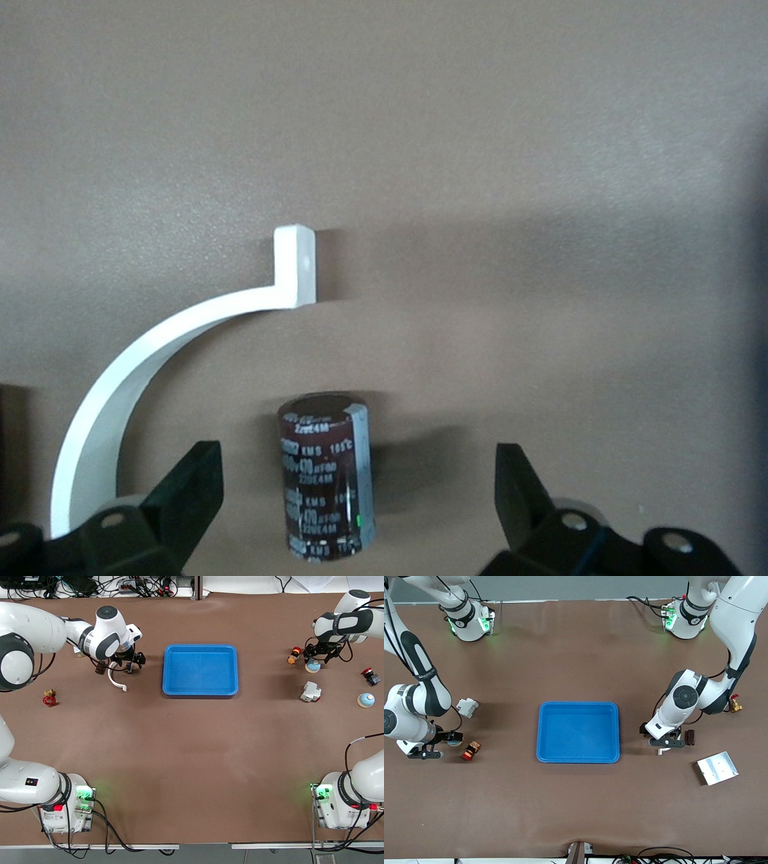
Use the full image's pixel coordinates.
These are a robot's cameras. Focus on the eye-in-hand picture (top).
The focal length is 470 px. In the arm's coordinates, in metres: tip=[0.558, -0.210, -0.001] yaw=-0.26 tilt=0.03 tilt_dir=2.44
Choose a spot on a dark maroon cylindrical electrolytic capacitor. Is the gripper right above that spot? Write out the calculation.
Dark maroon cylindrical electrolytic capacitor: pixel (327, 474)
Where the gripper would land: (358, 469)
Offset right in the picture ≈ -0.008 m
Offset up in the picture ≈ 0.009 m
Picture right, in the arm's axes = (cos(yaw), sin(yaw)) = (cos(-0.26), sin(-0.26)) = (0.966, -0.257)
Picture up, in the arm's axes = (-sin(yaw), cos(yaw)) = (0.257, 0.966)
Move = offset right × picture right + offset up × picture up = -0.008 × (0.966, -0.257) + 0.009 × (0.257, 0.966) = (-0.005, 0.011) m
New position = tip + move = (0.558, -0.210) + (-0.005, 0.011) = (0.553, -0.199) m
Distance to move = √((-0.005)² + 0.011²) = 0.012 m
Lined up (within 0.02 m)? 0.012 < 0.02, so yes
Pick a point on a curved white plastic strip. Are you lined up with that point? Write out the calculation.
Curved white plastic strip: pixel (156, 352)
Where the gripper would land: (358, 469)
Offset right in the picture ≈ -0.059 m
Offset up in the picture ≈ 0.046 m
Picture right, in the arm's axes = (cos(yaw), sin(yaw)) = (cos(-0.26), sin(-0.26)) = (0.966, -0.257)
Picture up, in the arm's axes = (-sin(yaw), cos(yaw)) = (0.257, 0.966)
Move = offset right × picture right + offset up × picture up = -0.059 × (0.966, -0.257) + 0.046 × (0.257, 0.966) = (-0.045, 0.060) m
New position = tip + move = (0.558, -0.210) + (-0.045, 0.060) = (0.513, -0.150) m
Distance to move = √((-0.045)² + 0.060²) = 0.075 m
Lined up (within 0.02 m)? 0.075 ≥ 0.02, so no
